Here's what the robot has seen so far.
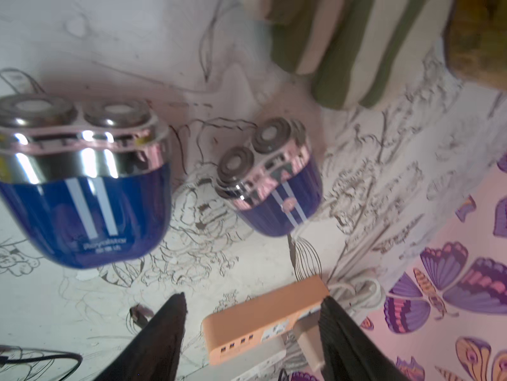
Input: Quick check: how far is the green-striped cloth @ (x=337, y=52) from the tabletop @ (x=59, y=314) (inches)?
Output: About 9.1 inches
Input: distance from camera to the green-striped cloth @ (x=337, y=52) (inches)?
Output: About 4.2 inches
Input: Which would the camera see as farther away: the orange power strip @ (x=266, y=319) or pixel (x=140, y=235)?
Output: The orange power strip @ (x=266, y=319)
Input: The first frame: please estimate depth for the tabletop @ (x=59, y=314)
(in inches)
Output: About 5.8 inches
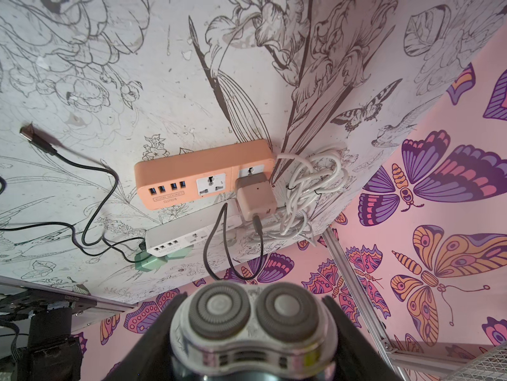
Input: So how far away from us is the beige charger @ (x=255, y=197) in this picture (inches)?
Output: About 10.0 inches
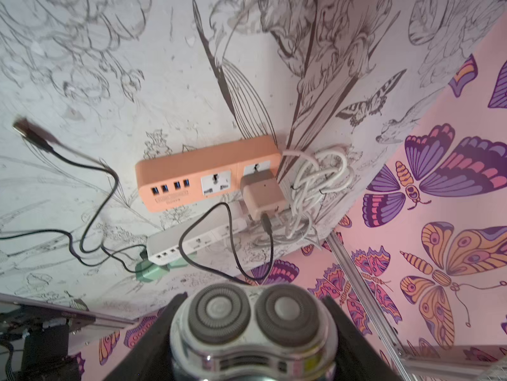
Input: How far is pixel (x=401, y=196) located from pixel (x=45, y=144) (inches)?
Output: About 24.5 inches
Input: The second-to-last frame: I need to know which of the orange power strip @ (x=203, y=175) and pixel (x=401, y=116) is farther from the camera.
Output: Pixel (x=401, y=116)
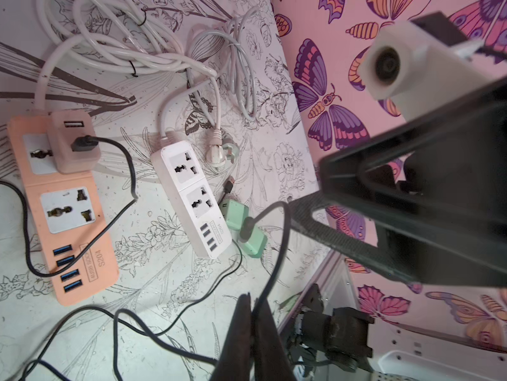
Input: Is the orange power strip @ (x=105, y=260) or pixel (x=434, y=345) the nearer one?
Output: The orange power strip @ (x=105, y=260)
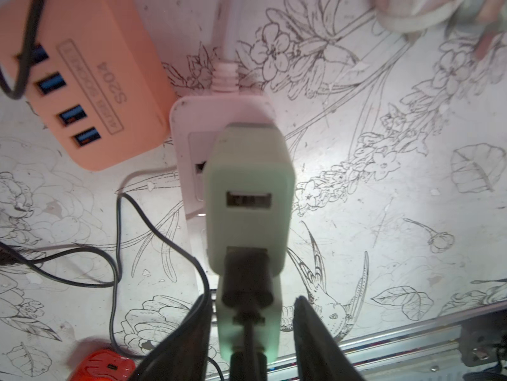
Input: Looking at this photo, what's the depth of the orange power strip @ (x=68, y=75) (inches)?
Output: About 3.3 inches
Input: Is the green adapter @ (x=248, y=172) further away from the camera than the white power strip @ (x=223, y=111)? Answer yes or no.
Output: No
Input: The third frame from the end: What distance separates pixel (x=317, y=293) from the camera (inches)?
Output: About 29.3 inches
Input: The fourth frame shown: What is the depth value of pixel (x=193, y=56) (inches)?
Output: About 14.3 inches
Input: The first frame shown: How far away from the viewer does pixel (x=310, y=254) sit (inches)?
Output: About 9.8 inches
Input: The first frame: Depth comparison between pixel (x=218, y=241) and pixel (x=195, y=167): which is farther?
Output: Pixel (x=218, y=241)
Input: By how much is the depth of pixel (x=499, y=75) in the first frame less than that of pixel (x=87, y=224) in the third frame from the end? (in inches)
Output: 4.9 inches
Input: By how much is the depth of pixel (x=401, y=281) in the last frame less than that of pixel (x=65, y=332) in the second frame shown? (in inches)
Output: 9.1 inches
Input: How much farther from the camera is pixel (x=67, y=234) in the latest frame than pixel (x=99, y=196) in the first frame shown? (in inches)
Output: 3.1 inches
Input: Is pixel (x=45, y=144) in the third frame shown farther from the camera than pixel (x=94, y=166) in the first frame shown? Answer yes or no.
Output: Yes
